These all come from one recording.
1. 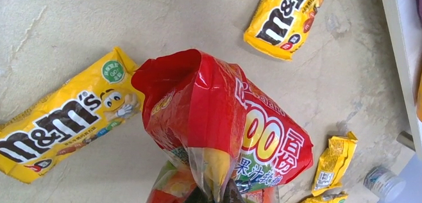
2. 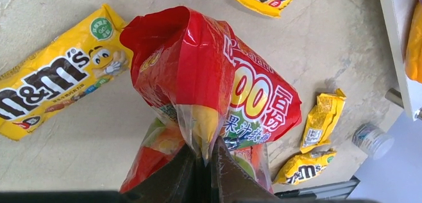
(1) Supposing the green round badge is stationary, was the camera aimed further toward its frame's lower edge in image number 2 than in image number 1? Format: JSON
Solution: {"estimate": "yes"}
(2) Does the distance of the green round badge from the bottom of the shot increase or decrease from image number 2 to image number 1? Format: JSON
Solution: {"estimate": "decrease"}
